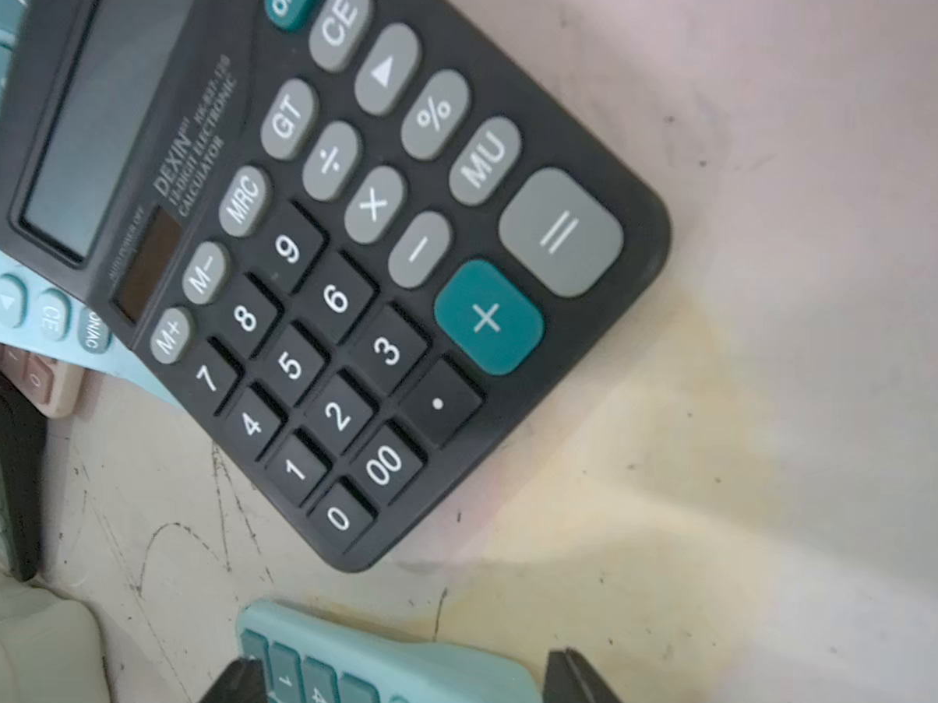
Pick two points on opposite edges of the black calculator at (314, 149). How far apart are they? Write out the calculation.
Physical size ≈ 12.0 cm
Opposite edges: (127, 344), (452, 7)
Apparent size = √((452 − 127)² + (344 − 7)²) = 468 px
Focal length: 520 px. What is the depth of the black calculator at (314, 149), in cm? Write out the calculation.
Depth = focal length × physical size / apparent size = 520 × 12.0 / 468 = 13.3 cm
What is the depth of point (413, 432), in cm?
12.9
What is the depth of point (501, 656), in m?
0.14
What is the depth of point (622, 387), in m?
0.12
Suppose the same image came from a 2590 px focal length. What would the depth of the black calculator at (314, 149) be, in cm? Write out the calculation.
Depth = focal length × physical size / apparent size = 2590 × 12.0 / 468 = 66.4 cm
